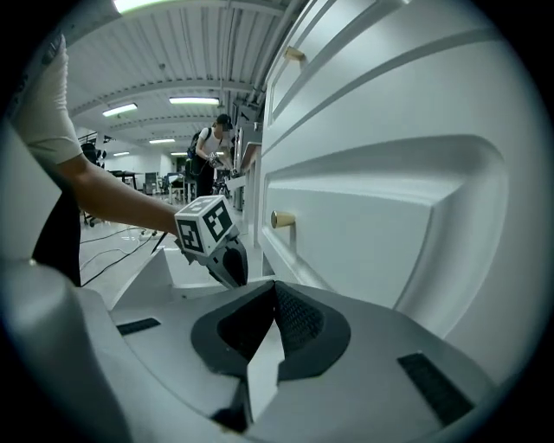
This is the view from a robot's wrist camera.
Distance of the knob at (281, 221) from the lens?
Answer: ~143 millimeters
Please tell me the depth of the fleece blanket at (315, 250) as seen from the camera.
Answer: not in this picture
